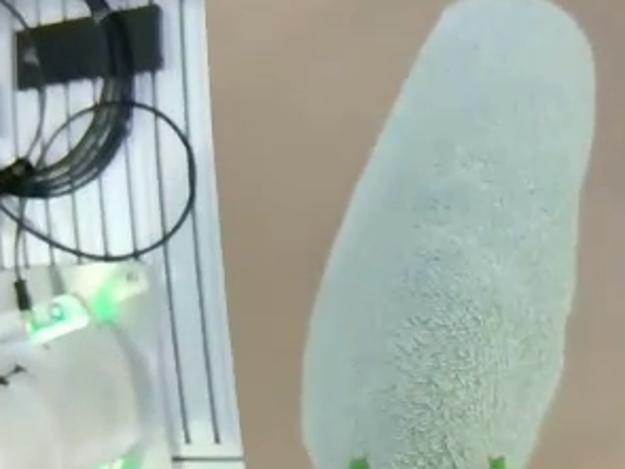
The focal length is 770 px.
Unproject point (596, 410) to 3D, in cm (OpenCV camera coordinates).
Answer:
(19.6, 12.2, 50.0)

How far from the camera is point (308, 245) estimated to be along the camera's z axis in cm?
52.6

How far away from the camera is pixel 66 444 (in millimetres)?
569

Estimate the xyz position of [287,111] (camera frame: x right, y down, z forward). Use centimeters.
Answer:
(-1.8, -8.3, 51.9)

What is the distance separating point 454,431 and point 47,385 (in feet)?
1.661

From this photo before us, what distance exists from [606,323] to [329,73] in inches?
9.98

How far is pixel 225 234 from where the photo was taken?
1.751 feet

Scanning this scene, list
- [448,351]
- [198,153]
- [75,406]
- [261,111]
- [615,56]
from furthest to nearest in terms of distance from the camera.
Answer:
[198,153] → [75,406] → [261,111] → [615,56] → [448,351]

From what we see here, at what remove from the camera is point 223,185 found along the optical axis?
53.1cm

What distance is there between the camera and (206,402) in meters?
0.704

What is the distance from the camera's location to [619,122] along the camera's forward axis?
1.574ft

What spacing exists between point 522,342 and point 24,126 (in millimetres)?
659

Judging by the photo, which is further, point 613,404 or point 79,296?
point 79,296

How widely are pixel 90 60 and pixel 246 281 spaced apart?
285 mm

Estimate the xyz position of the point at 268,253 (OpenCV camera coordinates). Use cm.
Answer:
(-3.1, 1.3, 53.1)

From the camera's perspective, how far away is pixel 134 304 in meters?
0.705

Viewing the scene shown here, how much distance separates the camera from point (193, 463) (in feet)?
2.342

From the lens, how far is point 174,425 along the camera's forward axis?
712mm

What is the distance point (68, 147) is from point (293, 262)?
29.4 cm

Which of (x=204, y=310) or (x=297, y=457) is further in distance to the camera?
(x=204, y=310)

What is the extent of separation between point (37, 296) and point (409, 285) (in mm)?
618

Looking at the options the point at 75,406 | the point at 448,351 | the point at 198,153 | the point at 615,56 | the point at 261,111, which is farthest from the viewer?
the point at 198,153
